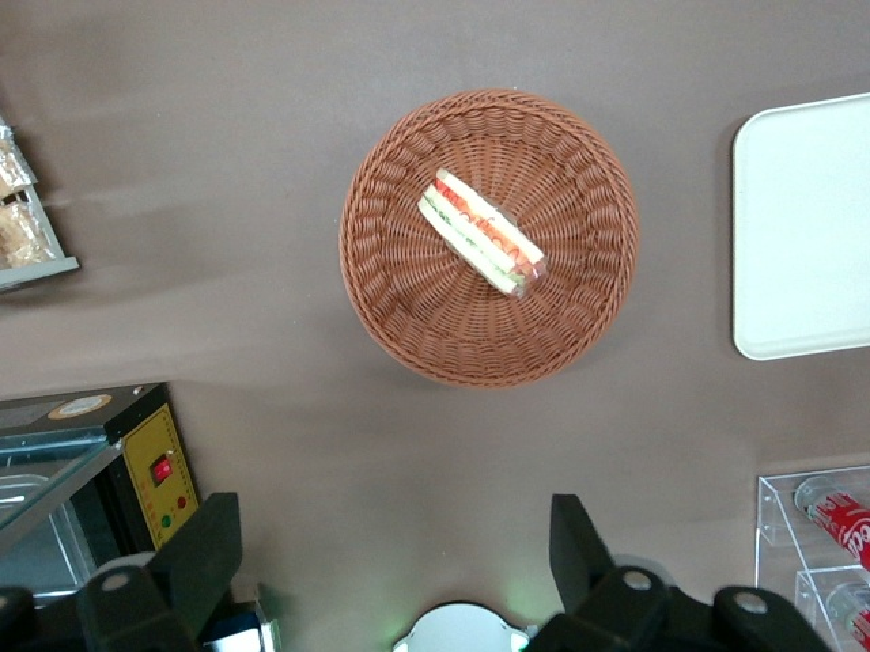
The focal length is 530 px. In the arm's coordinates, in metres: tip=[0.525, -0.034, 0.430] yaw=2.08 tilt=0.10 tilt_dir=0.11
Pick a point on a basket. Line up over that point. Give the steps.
Basket: pixel (514, 146)
Spot straight below the gripper: (440, 281)
Gap right in the image: about 0.075 m
Gap up in the image: about 0.138 m
Image right, in the arm's axes = (cos(yaw), sin(yaw)) = (cos(2.08), sin(2.08)) = (-0.487, 0.873)
Image up, in the arm's axes = (-sin(yaw), cos(yaw)) = (-0.873, -0.487)
Move = gap right * image right + gap up * image up = 0.075 * (-0.487, 0.873) + 0.138 * (-0.873, -0.487) = (-0.157, -0.002) m
Target = tip + move = (0.525, -0.034) + (-0.157, -0.002) = (0.368, -0.036) m
Distance to move = sqrt((-0.157)^2 + (-0.002)^2) = 0.157 m
Lined up before moving (within 0.02 m)? 0.157 >= 0.02, so no
